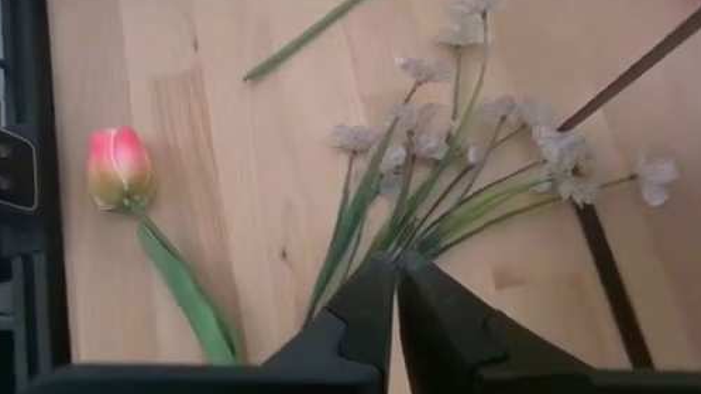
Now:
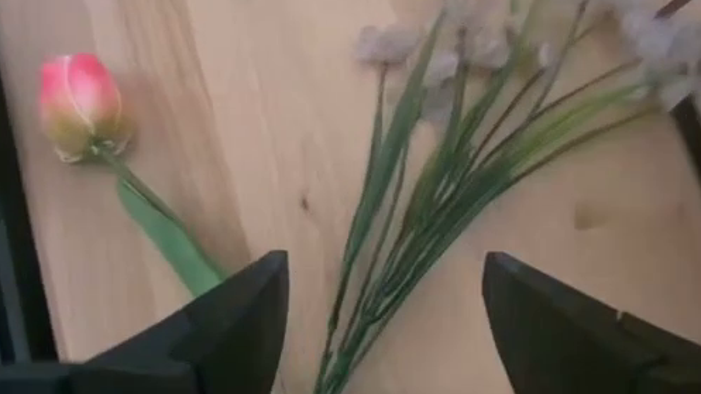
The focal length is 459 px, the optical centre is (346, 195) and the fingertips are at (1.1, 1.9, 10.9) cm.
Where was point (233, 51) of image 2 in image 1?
[238, 133]
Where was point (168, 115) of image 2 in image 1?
[184, 178]
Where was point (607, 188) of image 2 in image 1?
[519, 257]
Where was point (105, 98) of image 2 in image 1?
[138, 163]
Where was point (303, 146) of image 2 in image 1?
[285, 209]
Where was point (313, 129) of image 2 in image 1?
[294, 197]
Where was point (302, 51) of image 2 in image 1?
[291, 137]
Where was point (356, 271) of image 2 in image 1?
[319, 310]
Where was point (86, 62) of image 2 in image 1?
[128, 135]
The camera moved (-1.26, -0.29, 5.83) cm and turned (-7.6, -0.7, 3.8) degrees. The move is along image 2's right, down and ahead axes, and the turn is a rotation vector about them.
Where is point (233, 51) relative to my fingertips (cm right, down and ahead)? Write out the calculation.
Match in image 1: (238, 133)
Lens distortion: small
Without the rotation = (238, 133) rotated by (7.6, 0.7, -3.8) degrees = (235, 77)
Parallax in y = 77 - 51 = 26 px
Pixels from centre = 77 - 195 = -118 px
Depth = (focal length * move down - pixels from centre * move ahead) / parallax = (459 * (-0.29) - (-118) * 5.83) / 26 = (-133.11 - (-687.94)) / 26 = 554.83 / 26 = 21.3 cm
Right of the camera = (x - centre x) * depth / focal length = (233 - 346) * 21.3 / 459 = -5.2 cm
Down from the camera = (y - centre y) * depth / focal length = (51 - 195) * 21.3 / 459 = -6.7 cm
Offset = (right, down, depth) - fingertips = (-5.2, -6.7, 21.3) - (1.1, 1.9, 10.9) = (-6.3, -8.6, 10.4) cm
Would closing now pinch that exact spot? no
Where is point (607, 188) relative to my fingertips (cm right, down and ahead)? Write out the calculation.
Match in image 1: (519, 257)
Lens distortion: small
Without the rotation = (519, 257) rotated by (7.6, 0.7, -3.8) degrees = (526, 184)
Parallax in x = 526 - 607 = -81 px
Pixels from centre = 526 - 346 = 180 px
Depth = (focal length * move right - pixels from centre * move ahead) / parallax = (459 * (-1.26) - 180 * 5.83) / (-81) = (-578.34 - 1049.4) / (-81) = -1627.74 / (-81) = 20.1 cm
Right of the camera = (x - centre x) * depth / focal length = (607 - 346) * 20.1 / 459 = 11.4 cm
Down from the camera = (y - centre y) * depth / focal length = (188 - 195) * 20.1 / 459 = -0.3 cm
Offset = (right, down, depth) - fingertips = (11.4, -0.3, 20.1) - (1.1, 1.9, 10.9) = (10.3, -2.2, 9.2) cm
Would closing now pinch that exact spot? no
